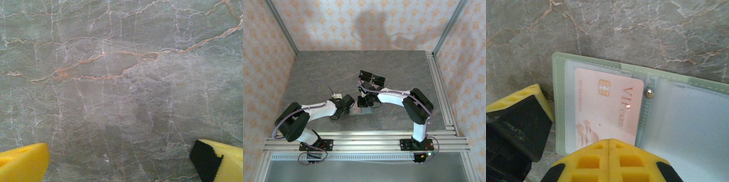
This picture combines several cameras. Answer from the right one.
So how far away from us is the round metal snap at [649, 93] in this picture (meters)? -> It's roughly 0.098 meters from the lens.
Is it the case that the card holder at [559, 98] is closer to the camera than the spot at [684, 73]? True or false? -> False.
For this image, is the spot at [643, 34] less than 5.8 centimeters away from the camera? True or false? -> False.
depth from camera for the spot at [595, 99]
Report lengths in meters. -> It's about 0.119 meters away.
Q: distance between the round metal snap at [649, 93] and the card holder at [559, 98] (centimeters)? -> roughly 8.5 centimeters
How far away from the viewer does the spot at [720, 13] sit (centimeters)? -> 7.3 centimeters or so.
